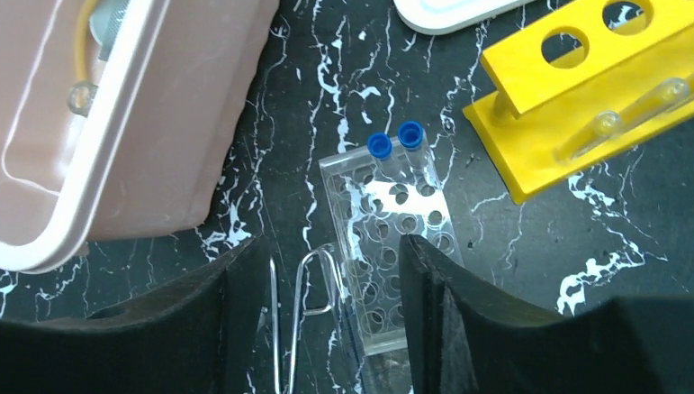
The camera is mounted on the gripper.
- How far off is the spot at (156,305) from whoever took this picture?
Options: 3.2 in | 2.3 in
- 3.2 in
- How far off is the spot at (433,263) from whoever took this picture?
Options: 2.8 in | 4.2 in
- 4.2 in
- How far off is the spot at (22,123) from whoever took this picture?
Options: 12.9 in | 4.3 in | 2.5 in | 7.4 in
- 12.9 in
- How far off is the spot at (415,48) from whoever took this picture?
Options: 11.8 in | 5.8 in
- 11.8 in
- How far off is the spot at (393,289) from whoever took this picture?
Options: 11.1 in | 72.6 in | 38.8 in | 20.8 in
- 11.1 in
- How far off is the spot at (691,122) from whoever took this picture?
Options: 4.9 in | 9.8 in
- 9.8 in
